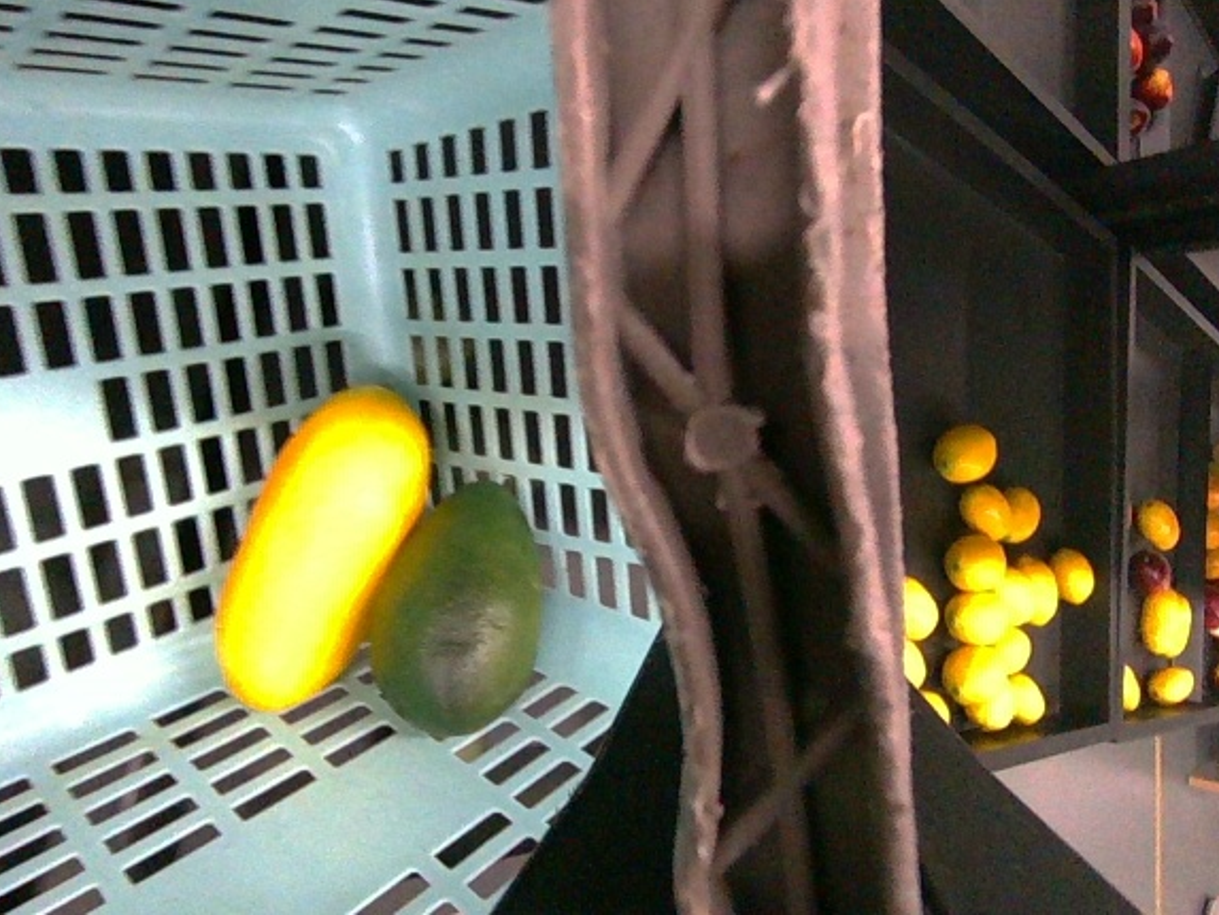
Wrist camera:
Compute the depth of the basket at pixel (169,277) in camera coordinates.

Its depth is about 281 millimeters.

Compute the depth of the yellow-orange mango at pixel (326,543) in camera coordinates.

Its depth is about 277 millimeters.

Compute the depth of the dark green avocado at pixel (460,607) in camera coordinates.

Its depth is about 281 millimeters.

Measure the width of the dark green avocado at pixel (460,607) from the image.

About 57 millimeters across.

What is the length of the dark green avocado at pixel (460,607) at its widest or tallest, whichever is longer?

About 90 millimeters, I think.

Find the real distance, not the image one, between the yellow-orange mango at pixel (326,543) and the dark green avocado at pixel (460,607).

Somewhere around 48 millimeters.

